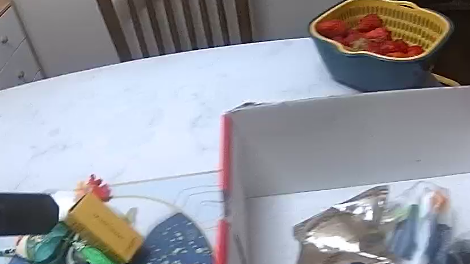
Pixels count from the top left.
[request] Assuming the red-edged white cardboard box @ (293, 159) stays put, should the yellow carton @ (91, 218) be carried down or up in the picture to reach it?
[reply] up
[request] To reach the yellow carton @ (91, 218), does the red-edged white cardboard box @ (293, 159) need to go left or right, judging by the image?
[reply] left
